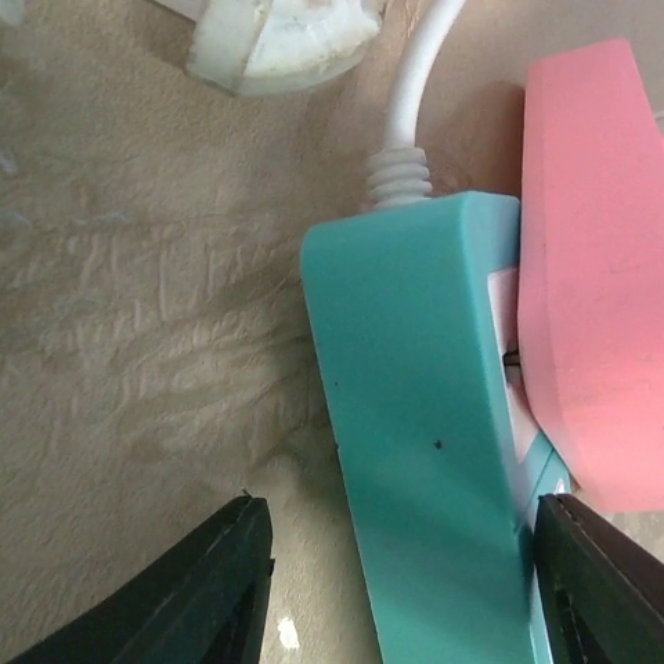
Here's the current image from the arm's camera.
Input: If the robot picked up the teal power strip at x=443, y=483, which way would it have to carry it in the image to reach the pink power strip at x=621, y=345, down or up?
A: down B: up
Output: B: up
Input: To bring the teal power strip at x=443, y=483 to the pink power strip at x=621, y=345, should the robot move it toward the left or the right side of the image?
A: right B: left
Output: A: right
